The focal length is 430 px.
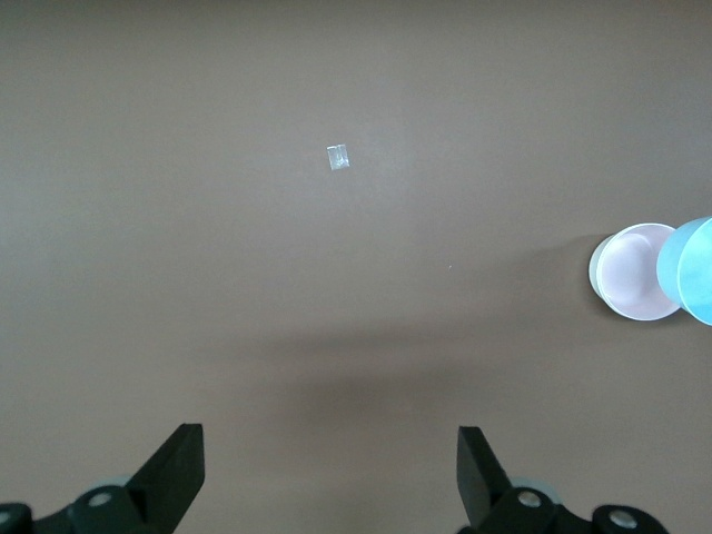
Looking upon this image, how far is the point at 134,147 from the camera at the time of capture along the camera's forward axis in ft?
1.796

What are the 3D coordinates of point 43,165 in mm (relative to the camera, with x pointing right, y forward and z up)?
(-407, 551, 138)

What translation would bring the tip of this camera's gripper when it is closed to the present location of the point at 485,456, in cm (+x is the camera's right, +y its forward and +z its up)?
(4.7, -3.8, 0.8)

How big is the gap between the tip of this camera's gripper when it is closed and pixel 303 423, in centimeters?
44.6

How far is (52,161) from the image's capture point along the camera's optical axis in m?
0.551

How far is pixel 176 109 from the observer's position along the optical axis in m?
0.540

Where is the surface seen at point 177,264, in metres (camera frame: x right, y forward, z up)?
(-0.238, 0.562, 0.010)

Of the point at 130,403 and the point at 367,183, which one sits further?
the point at 130,403

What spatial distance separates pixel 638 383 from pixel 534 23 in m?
0.481

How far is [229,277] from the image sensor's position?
1.848 ft

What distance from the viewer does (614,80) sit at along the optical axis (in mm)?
527

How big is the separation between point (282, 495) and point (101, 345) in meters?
0.319

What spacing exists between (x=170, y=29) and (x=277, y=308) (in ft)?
1.221

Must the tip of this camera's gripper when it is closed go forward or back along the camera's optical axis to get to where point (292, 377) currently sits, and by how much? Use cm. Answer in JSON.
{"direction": "forward", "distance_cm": 41.1}

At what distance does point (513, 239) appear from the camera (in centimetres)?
55.5

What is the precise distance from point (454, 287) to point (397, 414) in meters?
0.186

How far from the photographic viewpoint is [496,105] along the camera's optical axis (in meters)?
0.532

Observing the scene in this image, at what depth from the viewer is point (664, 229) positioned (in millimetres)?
526

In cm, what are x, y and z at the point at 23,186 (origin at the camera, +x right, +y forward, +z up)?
(-43.6, 55.5, 11.1)

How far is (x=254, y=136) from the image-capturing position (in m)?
0.543

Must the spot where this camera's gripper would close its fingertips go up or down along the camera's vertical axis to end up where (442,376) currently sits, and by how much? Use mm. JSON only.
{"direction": "down", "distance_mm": 77}

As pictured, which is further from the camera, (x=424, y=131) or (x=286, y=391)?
(x=286, y=391)

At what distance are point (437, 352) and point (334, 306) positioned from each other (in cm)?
14.9

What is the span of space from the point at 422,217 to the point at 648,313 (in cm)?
30.9
